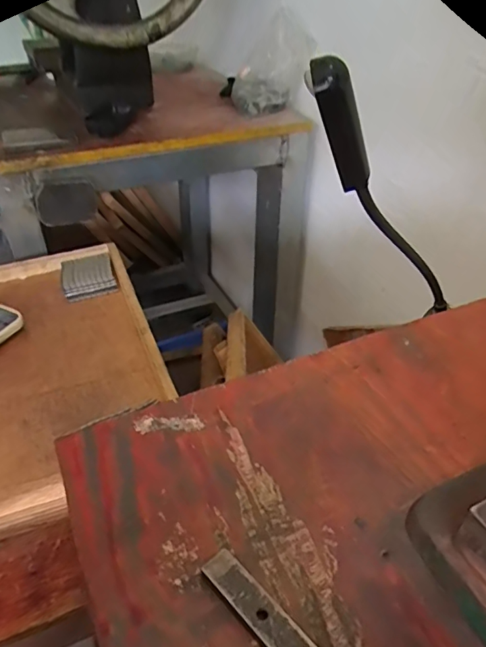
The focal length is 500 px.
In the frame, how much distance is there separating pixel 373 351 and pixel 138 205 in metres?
1.193

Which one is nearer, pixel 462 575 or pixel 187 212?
pixel 462 575

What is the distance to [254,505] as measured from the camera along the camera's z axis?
266mm

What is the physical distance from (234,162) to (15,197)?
1.382ft

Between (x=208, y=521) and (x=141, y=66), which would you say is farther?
(x=141, y=66)

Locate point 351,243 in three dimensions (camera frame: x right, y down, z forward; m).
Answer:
(0.201, -0.148, 0.931)

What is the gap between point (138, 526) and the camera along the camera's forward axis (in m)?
0.255

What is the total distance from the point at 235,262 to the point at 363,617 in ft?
3.981

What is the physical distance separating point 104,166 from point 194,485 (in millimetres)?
543

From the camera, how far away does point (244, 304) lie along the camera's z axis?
1407 mm

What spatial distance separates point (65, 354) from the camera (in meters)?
0.567

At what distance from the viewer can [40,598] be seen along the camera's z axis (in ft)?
1.451

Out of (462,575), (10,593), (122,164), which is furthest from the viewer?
(122,164)

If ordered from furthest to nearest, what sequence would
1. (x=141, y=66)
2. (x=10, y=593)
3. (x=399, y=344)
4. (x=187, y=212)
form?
(x=187, y=212), (x=141, y=66), (x=10, y=593), (x=399, y=344)

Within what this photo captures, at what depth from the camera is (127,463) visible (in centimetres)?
28.8

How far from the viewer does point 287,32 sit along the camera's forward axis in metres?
0.840

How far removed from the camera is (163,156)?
2.535 feet

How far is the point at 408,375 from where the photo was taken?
13.66 inches

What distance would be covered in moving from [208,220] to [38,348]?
911 mm

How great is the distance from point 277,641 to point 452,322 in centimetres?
27.8

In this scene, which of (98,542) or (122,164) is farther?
(122,164)

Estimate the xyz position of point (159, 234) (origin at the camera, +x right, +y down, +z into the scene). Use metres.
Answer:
(-0.259, -0.278, 1.558)

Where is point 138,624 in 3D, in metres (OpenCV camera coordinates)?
(-0.046, 0.132, 0.219)
